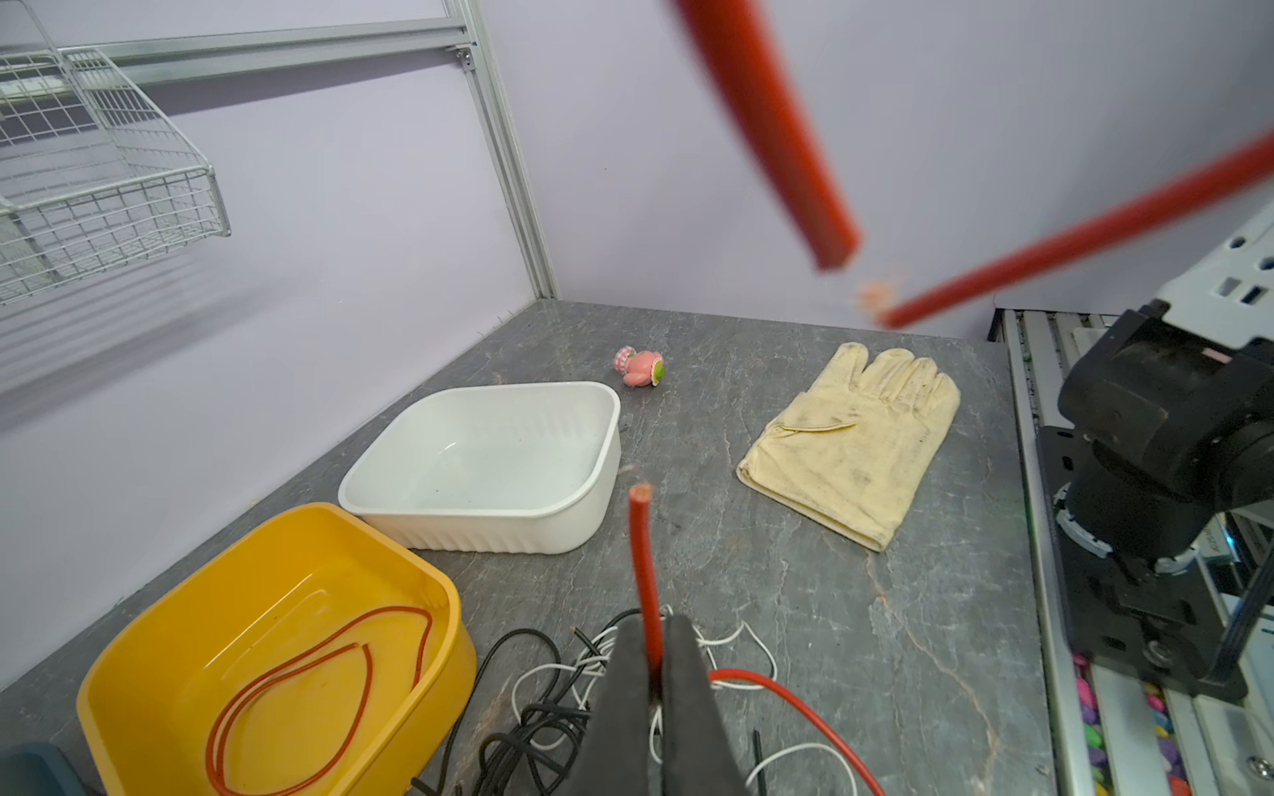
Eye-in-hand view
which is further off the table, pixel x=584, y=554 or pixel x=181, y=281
Pixel x=181, y=281
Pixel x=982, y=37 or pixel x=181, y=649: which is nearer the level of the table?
Pixel x=181, y=649
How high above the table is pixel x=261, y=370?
Approximately 104 mm
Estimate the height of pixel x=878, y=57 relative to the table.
Approximately 268 mm
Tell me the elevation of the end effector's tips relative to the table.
Approximately 214 mm
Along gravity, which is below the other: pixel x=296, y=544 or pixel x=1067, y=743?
Pixel x=1067, y=743
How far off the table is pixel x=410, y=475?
Approximately 18 mm
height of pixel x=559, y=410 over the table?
Approximately 39 mm
